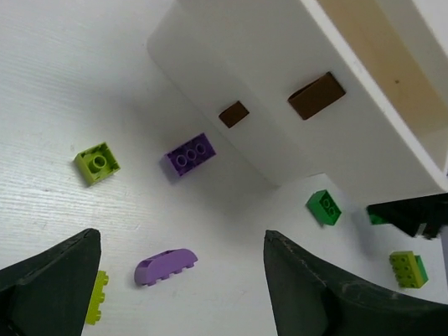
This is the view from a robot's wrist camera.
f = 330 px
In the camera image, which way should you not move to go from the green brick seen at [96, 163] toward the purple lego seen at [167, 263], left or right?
left

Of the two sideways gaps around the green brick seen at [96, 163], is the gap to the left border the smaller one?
yes

